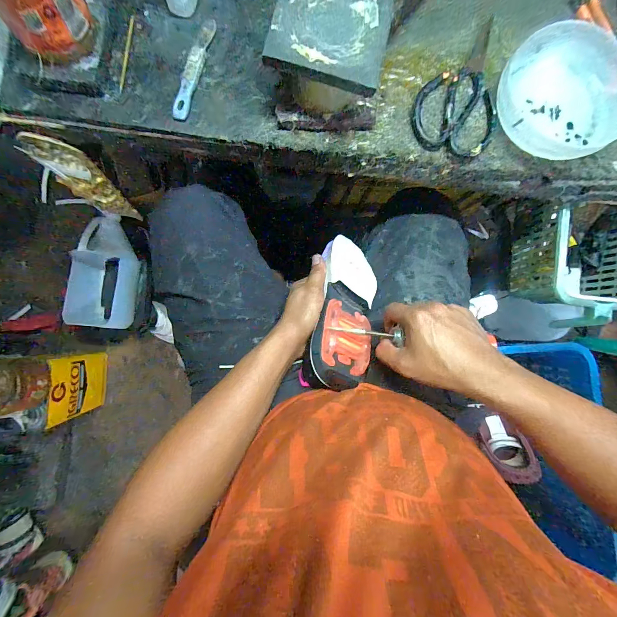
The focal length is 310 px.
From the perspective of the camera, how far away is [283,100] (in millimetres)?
351

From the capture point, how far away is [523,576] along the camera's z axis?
0.568ft

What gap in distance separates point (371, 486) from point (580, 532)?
0.223m

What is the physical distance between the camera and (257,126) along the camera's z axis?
36.8 centimetres

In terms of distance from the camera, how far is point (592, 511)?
284 mm

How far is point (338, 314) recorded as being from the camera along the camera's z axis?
0.375 metres

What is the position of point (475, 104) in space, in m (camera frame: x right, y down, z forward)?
(0.206, -0.251, 0.378)

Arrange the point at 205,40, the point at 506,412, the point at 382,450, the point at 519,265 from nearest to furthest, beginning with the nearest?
1. the point at 382,450
2. the point at 506,412
3. the point at 205,40
4. the point at 519,265

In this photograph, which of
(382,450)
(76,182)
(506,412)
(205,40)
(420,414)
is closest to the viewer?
(382,450)

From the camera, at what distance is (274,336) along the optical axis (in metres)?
0.369

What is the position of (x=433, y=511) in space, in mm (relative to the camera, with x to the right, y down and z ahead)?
(93, 152, 229)

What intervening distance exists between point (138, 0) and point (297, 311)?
1.386ft

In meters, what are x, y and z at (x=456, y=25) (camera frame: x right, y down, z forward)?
(0.187, -0.358, 0.388)

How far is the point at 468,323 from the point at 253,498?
27.2cm

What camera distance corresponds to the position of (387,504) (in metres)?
0.231

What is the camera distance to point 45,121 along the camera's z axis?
36.6 cm

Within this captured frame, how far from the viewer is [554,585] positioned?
0.168 m

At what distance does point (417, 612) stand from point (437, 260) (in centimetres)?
39.4

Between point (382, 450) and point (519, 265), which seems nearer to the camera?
point (382, 450)

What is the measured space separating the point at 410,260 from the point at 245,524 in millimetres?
384

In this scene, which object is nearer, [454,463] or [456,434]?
[454,463]

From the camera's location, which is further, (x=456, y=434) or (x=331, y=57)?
(x=456, y=434)

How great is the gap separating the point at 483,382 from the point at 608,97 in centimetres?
38.6
